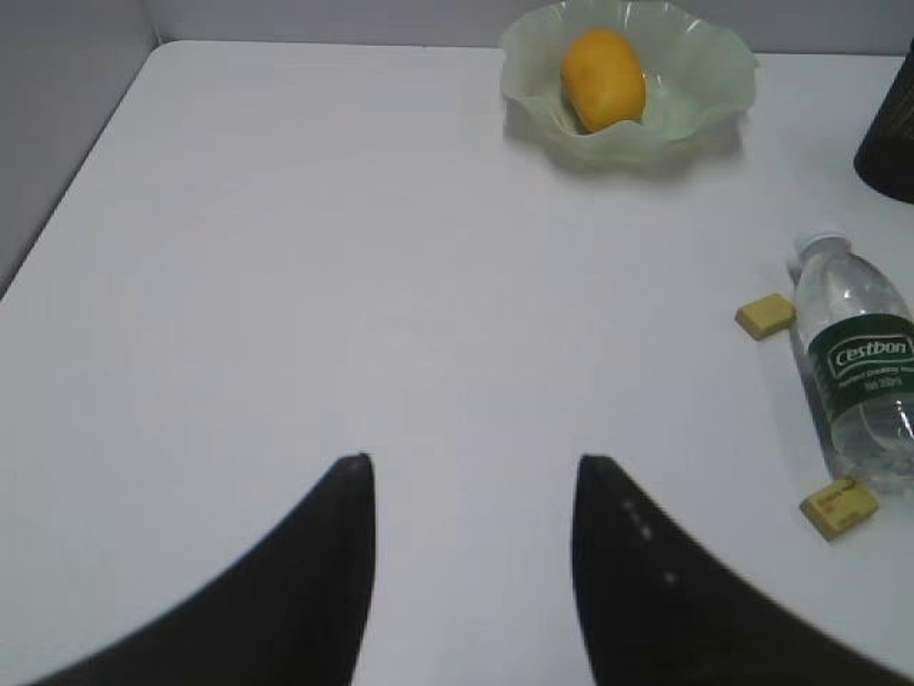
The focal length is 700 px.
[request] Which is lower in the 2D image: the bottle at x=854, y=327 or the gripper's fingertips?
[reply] The gripper's fingertips.
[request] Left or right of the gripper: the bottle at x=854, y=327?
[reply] Right.
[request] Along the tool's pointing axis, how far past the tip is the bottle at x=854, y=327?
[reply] 10.2 in.
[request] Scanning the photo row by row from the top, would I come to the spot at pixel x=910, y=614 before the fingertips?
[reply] No.
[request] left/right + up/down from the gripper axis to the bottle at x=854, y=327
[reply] 8.4 in right and 2.8 in down.
